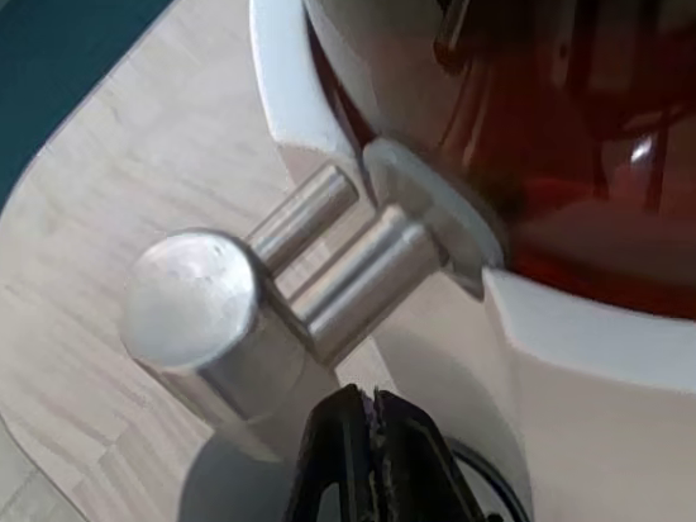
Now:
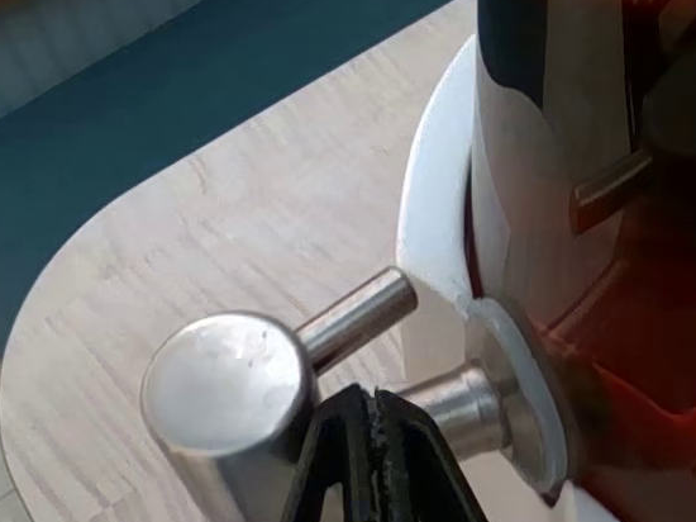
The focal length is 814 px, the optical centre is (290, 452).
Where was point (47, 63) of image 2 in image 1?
out of view
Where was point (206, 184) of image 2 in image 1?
[118, 112]
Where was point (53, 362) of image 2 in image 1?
[23, 328]
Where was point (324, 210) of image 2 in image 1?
[237, 106]
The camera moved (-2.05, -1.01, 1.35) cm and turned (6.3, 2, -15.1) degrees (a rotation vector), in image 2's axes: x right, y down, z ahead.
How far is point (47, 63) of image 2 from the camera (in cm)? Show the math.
Same point in image 1: out of view, so can't triangulate
Depth by eye ~ 105.9 cm
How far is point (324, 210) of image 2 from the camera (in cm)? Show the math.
Same point in image 1: (237, 106)
Lens distortion: small
With the camera's turn undone = (237, 106) rotated by (-6.3, -2, 15.1) degrees = (288, 201)
Parallax in x = 288 - 324 = -36 px
Pixels from centre = 288 - 290 = -2 px
Depth = (focal length * move right - pixels from centre * move ahead) / parallax = (814 * (-2.05) - (-2) * 1.35) / (-36) = (-1668.7 - (-2.7)) / (-36) = -1666 / (-36) = 46.3 cm
